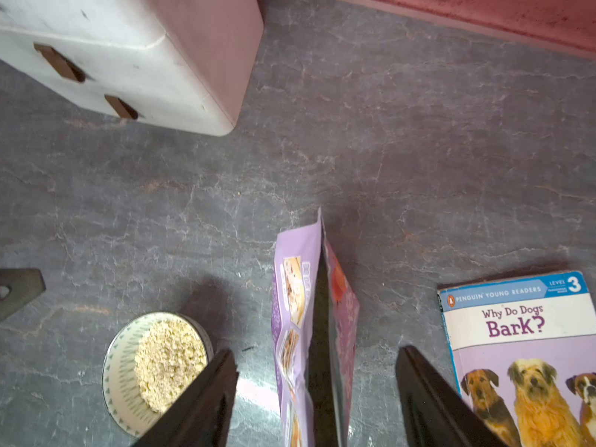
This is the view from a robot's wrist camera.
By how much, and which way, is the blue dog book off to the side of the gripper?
Roughly 9.4 in to the right for the blue dog book.
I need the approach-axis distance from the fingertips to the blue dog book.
Something like 5.1 in.
